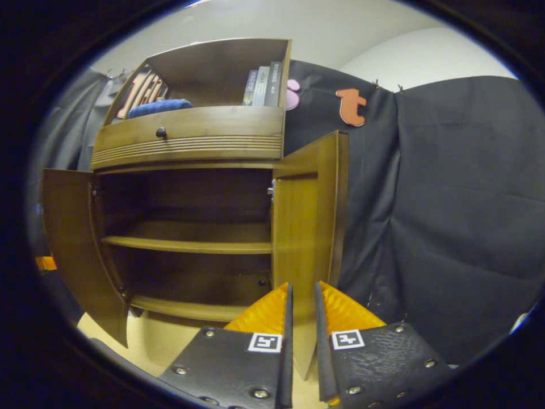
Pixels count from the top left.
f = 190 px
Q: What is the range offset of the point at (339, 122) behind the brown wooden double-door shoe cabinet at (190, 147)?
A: 48.5 cm.
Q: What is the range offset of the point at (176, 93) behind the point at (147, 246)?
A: 23.0 cm.
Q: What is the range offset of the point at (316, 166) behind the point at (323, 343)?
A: 10.8 cm.
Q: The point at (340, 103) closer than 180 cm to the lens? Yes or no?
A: Yes.
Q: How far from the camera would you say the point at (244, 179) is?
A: 73.1 cm.
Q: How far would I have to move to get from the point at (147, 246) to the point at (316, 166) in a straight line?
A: 47.4 cm.
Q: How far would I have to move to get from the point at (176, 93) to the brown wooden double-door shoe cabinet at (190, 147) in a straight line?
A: 60.5 cm.
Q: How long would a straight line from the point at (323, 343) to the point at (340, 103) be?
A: 111.3 cm.
